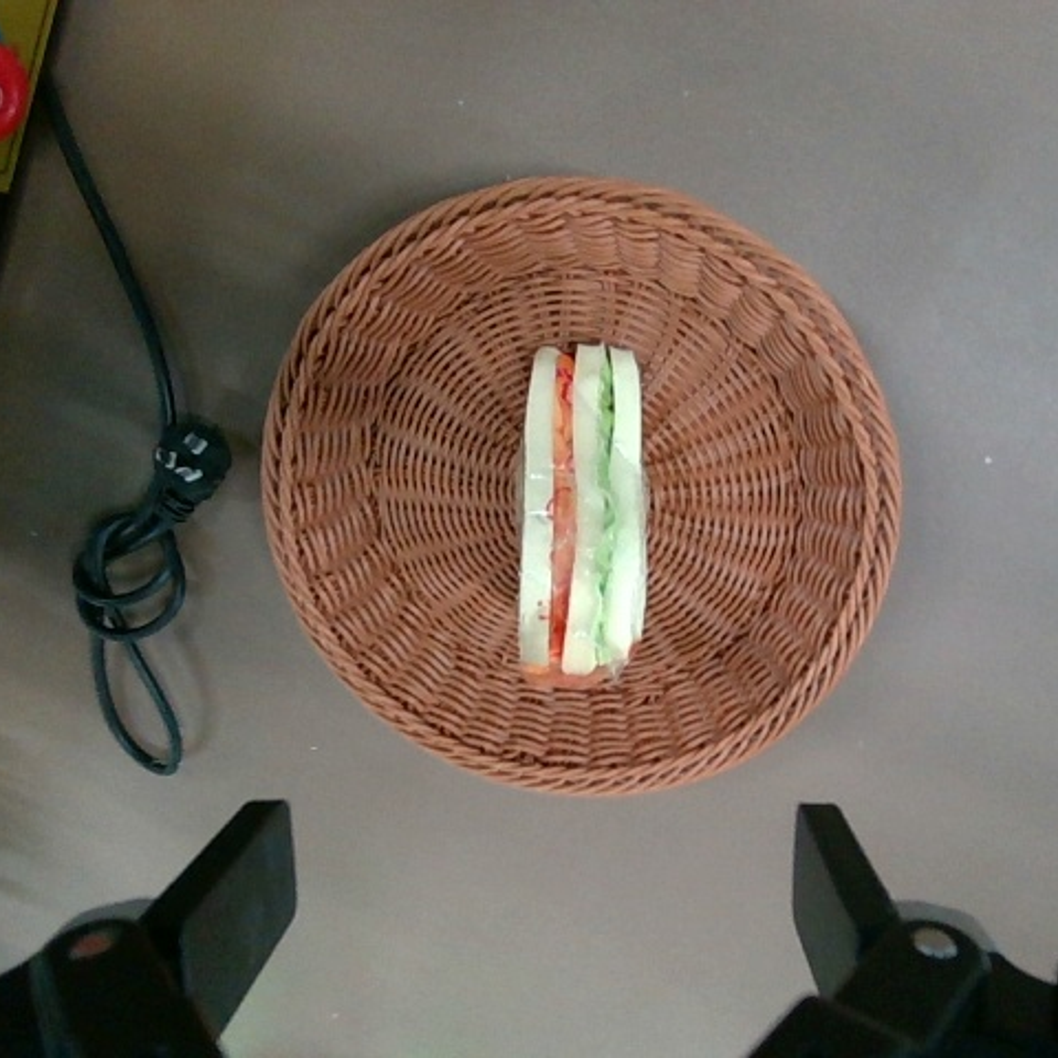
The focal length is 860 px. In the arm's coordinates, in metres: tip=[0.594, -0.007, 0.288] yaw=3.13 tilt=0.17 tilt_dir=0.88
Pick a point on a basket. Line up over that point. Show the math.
Basket: pixel (785, 375)
Where the gripper would land: (634, 522)
Gap right in the image: about 0.064 m
Gap up in the image: about 0.054 m
Image right, in the arm's axes = (cos(yaw), sin(yaw)) = (cos(3.13), sin(3.13)) = (-1.000, 0.012)
Image up, in the arm's axes = (-sin(yaw), cos(yaw)) = (-0.012, -1.000)
Move = gap right * image right + gap up * image up = 0.064 * (-1.000, 0.012) + 0.054 * (-0.012, -1.000) = (-0.065, -0.053) m
New position = tip + move = (0.594, -0.007) + (-0.065, -0.053) = (0.529, -0.060) m
Distance to move = sqrt((-0.065)^2 + (-0.053)^2) = 0.084 m
Already lined up (within 0.02 m)? 0.084 >= 0.02, so no
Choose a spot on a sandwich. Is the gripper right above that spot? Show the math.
Sandwich: pixel (585, 512)
Where the gripper would land: (634, 522)
Gap right in the image: about -0.020 m
Gap up in the image: about 0.005 m
Image right, in the arm's axes = (cos(yaw), sin(yaw)) = (cos(3.13), sin(3.13)) = (-1.000, 0.012)
Image up, in the arm's axes = (-sin(yaw), cos(yaw)) = (-0.012, -1.000)
Move = gap right * image right + gap up * image up = -0.020 * (-1.000, 0.012) + 0.005 * (-0.012, -1.000) = (0.020, -0.005) m
New position = tip + move = (0.594, -0.007) + (0.020, -0.005) = (0.614, -0.012) m
Distance to move = sqrt(0.020^2 + (-0.005)^2) = 0.021 m
Lined up (within 0.02 m)? 0.021 >= 0.02, so no
